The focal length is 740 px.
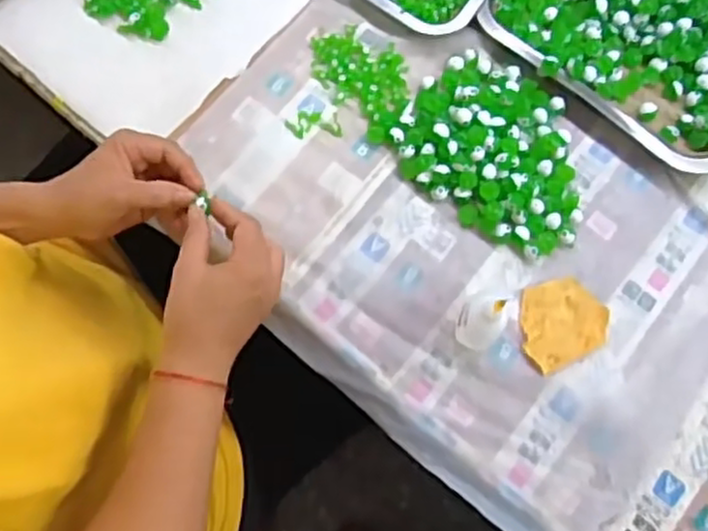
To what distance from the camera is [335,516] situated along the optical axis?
3.971ft

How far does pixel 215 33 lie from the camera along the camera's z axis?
641 mm

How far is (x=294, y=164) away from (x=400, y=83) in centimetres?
11.5

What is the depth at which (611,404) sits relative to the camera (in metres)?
0.572

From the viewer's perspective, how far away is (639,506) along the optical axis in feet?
1.817

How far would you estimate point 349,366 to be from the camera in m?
0.581

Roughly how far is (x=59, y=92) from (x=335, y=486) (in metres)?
0.797

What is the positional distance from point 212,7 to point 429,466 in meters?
0.428

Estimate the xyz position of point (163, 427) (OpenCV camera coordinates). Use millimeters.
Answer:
(-120, 101, 496)

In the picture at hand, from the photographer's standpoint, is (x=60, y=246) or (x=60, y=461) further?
(x=60, y=246)

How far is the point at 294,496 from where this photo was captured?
1222 mm

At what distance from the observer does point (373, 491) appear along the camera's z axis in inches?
47.56

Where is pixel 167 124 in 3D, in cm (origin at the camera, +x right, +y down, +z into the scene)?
(-15.6, -12.1, 62.9)

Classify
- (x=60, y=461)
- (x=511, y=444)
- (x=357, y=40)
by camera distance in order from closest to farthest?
1. (x=60, y=461)
2. (x=511, y=444)
3. (x=357, y=40)

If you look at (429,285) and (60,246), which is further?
(60,246)

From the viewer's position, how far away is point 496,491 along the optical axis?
22.22 inches

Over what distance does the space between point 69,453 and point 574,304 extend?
1.219 feet

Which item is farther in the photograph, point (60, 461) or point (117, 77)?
point (117, 77)

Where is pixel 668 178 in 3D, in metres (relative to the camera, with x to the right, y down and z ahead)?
(0.264, -0.074, 0.599)

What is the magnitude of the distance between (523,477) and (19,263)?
1.352 ft

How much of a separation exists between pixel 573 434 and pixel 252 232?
285 millimetres

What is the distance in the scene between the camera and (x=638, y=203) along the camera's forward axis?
59.6cm

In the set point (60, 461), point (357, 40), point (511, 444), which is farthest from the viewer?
point (357, 40)
